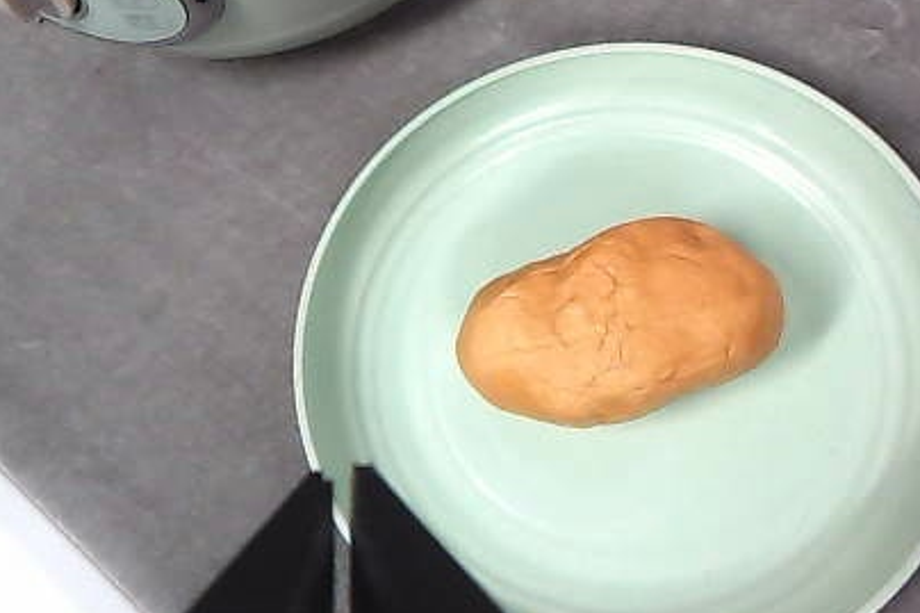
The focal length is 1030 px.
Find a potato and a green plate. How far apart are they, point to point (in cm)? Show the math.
Potato: pixel (661, 306), depth ≈ 28.4 cm
Green plate: pixel (695, 545), depth ≈ 30.7 cm
Difference in the image plane ≈ 7.4 cm
Depth difference = 30.7 - 28.4 = 2.3 cm
Total distance = √(difference in the image plane² + depth difference²) = √(7.4² + 2.3²) = 7.7 cm
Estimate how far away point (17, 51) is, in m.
0.454
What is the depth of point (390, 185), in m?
0.355
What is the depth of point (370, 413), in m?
0.344
